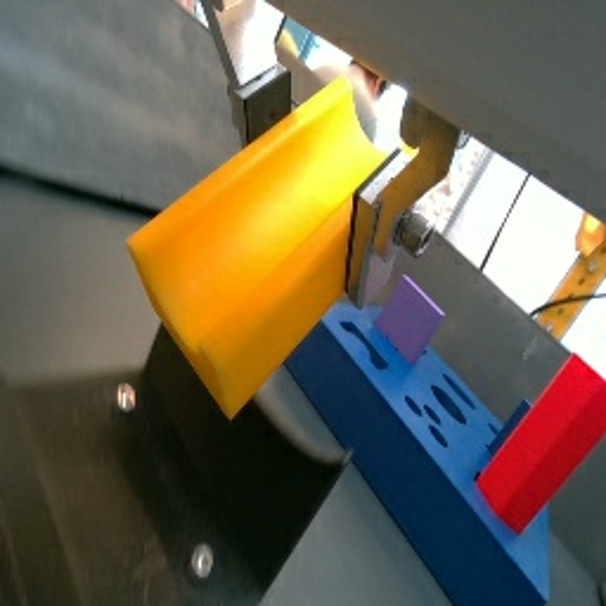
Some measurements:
How far into the scene is the surface at column 301, row 147, counting from the camera?
13.6 cm
which is deeper the surface at column 173, row 458 or the surface at column 39, row 289
The surface at column 39, row 289
Judging by depth only, is the surface at column 334, row 157 nearer to the viewer than the surface at column 377, row 389?
Yes
If you measured straight from the surface at column 178, row 391 to the surface at column 301, row 147 with a ruler, what would you get?
12.5 cm
Camera-to-surface at column 204, row 521 range?
17.8 cm
What's the depth of the surface at column 178, row 391 in this frame?
20.4 cm
